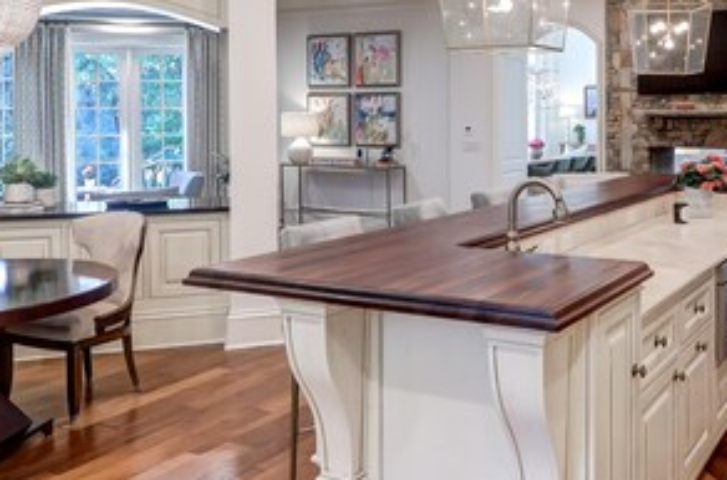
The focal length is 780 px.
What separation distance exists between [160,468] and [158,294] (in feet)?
5.97

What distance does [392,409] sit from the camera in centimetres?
226

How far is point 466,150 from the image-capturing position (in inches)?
331

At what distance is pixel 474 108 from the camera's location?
8.30 meters

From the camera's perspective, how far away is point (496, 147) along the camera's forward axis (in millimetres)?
8172

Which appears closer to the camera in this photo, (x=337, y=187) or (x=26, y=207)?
(x=26, y=207)

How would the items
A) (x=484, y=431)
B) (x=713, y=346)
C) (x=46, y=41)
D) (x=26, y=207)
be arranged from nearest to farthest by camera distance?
(x=484, y=431), (x=713, y=346), (x=26, y=207), (x=46, y=41)

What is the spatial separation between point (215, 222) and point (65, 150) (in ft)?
13.9

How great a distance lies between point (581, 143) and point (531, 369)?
958 cm

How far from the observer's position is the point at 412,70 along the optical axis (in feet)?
28.6

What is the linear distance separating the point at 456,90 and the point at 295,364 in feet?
21.5

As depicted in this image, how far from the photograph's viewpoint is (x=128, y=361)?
443cm

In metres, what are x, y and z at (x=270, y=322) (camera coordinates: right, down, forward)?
(-0.53, 0.48, 5.13)

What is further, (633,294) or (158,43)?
(158,43)

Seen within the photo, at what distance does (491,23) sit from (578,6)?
528 centimetres

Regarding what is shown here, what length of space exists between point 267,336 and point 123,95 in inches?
180

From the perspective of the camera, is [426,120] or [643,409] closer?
[643,409]

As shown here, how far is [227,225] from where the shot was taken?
17.0 ft

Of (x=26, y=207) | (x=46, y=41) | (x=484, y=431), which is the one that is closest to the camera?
(x=484, y=431)

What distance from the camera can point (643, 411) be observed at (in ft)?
7.45

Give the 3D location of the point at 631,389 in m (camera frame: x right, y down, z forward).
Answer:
(0.75, 0.42, 2.16)

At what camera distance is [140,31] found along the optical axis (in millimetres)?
8525

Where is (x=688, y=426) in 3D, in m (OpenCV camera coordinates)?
(1.14, 0.66, 2.70)
